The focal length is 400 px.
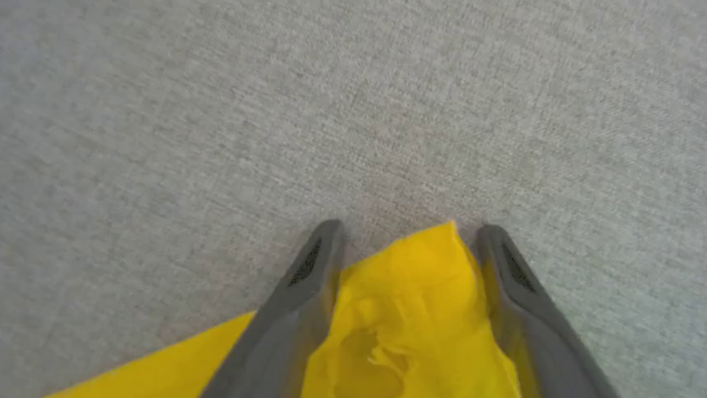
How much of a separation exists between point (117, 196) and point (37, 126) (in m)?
0.027

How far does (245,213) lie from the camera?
0.102 meters

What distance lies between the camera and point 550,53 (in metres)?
0.109

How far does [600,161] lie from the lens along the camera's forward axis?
10.4cm

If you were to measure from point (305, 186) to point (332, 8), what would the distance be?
0.162 feet

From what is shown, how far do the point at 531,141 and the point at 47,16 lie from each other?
13.0 centimetres

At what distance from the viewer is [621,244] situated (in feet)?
0.332

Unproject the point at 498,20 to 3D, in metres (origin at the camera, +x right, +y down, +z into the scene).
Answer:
(0.041, -0.050, 0.110)

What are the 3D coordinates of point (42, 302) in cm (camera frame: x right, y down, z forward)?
(-7.2, 2.4, 10.0)

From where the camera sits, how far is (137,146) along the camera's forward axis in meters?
0.102

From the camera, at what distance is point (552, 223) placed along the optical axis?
4.03 inches

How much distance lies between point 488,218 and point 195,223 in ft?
0.238

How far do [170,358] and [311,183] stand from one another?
0.052 m

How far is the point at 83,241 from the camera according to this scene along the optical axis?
0.100 m

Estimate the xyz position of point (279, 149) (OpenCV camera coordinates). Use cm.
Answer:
(-1.8, -1.2, 10.4)

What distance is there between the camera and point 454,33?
0.109 metres

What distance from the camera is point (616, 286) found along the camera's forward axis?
0.327 ft

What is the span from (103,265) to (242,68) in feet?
0.189
